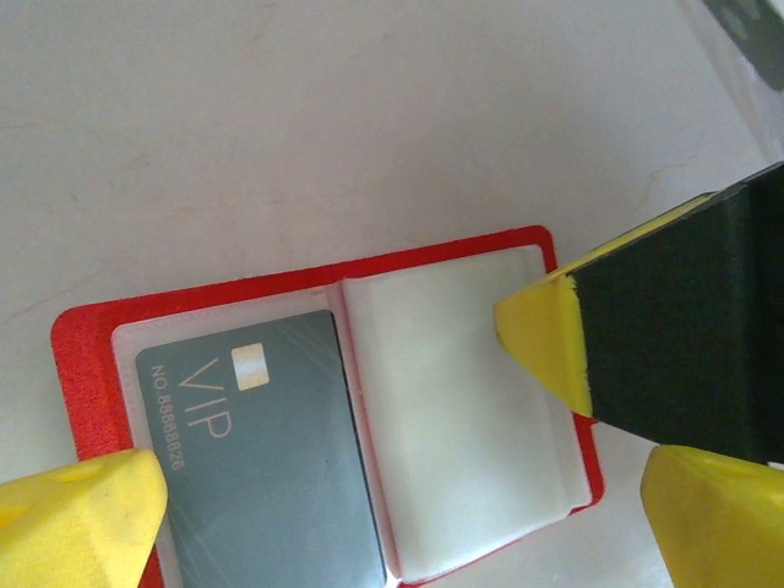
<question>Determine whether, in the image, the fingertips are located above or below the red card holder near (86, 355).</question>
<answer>below</answer>
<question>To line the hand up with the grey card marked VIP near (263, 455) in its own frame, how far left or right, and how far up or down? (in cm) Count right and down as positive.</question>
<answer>[-3.6, 2.3]</answer>
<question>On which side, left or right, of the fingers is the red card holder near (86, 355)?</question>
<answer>left</answer>
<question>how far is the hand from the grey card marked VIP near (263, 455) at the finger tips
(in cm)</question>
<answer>5.1</answer>
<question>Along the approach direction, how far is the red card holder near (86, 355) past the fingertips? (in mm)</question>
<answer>30</answer>
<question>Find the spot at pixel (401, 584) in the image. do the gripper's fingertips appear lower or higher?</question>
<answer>higher</answer>
